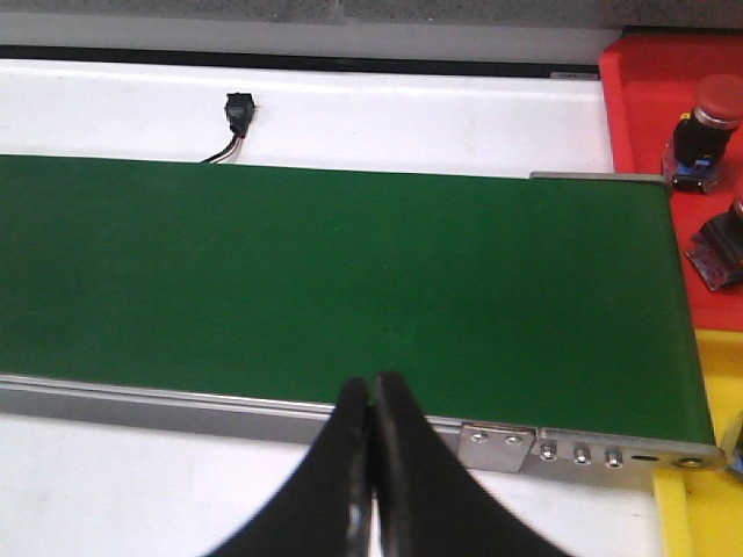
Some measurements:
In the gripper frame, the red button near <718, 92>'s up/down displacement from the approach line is 46 millimeters up.
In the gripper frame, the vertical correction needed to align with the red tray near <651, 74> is 52 millimeters up.
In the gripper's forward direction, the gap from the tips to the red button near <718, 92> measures 269 millimeters.
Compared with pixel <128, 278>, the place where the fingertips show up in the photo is lower.
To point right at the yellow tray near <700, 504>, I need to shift 169 millimeters to the right and 150 millimeters down.
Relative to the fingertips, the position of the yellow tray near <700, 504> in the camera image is lower.
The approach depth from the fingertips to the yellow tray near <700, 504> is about 140 millimeters.
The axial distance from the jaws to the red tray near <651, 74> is 387 millimeters.
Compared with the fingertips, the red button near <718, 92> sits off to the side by 208 millimeters to the right.
